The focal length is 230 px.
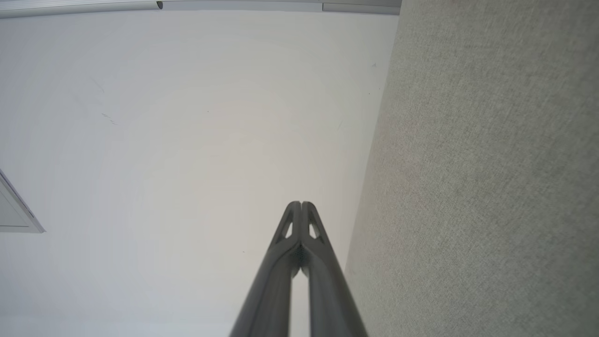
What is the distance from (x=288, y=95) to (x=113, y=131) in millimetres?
447

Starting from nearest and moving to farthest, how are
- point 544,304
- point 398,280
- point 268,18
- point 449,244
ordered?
point 544,304 < point 449,244 < point 398,280 < point 268,18

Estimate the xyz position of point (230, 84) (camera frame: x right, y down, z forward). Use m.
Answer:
(-0.161, -0.200, 0.549)

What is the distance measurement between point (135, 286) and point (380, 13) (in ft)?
3.472

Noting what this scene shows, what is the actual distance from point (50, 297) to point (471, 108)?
1255 millimetres

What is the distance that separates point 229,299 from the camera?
788 millimetres

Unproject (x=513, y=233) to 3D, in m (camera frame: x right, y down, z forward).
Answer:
(0.126, 0.038, 0.130)

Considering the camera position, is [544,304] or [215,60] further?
[215,60]

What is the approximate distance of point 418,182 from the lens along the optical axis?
22.5cm

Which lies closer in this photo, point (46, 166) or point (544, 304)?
point (544, 304)

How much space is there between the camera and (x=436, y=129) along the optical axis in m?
0.201

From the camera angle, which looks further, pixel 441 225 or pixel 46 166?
pixel 46 166

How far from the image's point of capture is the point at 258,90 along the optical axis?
55.6 cm

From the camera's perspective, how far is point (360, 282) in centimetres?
40.5

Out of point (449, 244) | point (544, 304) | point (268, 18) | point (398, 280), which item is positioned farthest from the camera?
point (268, 18)

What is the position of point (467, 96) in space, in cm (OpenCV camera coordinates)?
(12.5, -5.3, 16.7)

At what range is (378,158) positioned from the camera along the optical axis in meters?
0.336

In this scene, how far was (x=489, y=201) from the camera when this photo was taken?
0.147m

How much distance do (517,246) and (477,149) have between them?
2.56 inches

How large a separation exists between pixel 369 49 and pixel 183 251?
759mm

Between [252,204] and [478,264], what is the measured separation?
22.04 inches

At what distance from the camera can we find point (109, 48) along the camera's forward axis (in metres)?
0.502

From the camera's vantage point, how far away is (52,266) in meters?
0.706
